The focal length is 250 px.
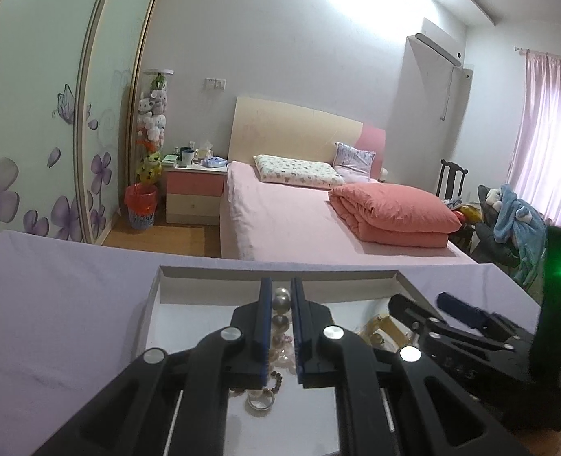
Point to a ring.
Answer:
[260, 400]

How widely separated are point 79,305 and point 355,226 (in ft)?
4.129

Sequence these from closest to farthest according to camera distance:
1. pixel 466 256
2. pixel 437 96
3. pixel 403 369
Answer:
pixel 403 369, pixel 466 256, pixel 437 96

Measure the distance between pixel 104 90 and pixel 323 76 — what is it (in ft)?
5.741

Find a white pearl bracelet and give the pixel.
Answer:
[281,303]

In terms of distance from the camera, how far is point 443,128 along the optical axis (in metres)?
2.396

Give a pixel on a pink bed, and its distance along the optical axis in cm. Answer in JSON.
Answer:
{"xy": [294, 219], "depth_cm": 128.0}

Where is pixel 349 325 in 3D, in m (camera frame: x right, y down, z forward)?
(0.080, 0.114, 0.270)

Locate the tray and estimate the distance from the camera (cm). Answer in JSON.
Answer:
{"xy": [152, 305], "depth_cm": 21.4}

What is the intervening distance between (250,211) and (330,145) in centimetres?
124.9

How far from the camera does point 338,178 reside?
1.829m

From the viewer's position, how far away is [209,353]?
66 millimetres

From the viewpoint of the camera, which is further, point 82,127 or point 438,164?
point 438,164

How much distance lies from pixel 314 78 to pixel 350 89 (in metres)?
0.374

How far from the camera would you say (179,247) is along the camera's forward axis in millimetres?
1600

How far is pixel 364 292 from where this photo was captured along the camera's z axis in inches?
12.73

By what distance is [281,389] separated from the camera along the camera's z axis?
18.4cm

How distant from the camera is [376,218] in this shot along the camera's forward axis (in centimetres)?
112.4

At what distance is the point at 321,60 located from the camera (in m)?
1.822

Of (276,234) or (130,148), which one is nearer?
(276,234)

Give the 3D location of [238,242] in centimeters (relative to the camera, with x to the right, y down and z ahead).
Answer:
(-18.0, 6.0, 105.9)
